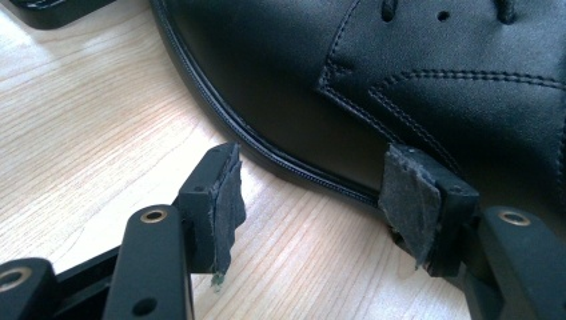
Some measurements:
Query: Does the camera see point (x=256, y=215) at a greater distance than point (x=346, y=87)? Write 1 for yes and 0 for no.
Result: 1
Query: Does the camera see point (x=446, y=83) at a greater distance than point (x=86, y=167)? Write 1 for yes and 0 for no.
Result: 0
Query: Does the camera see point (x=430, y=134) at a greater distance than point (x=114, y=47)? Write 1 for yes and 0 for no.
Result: 0
